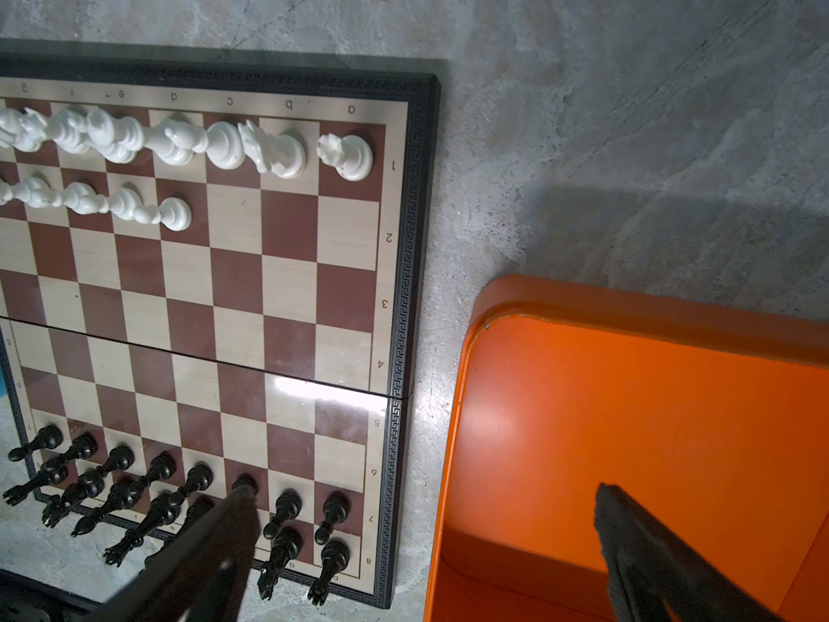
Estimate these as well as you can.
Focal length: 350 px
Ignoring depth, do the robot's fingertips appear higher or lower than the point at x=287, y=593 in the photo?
Higher.
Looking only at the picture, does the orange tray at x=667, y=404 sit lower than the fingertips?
No.
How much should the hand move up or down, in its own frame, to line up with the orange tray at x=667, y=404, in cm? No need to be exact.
3cm down.
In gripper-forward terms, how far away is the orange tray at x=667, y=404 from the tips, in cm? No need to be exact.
7cm.
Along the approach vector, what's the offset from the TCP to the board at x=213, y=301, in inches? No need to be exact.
5in.
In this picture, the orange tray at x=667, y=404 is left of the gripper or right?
Right.
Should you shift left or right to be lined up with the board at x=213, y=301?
Left.
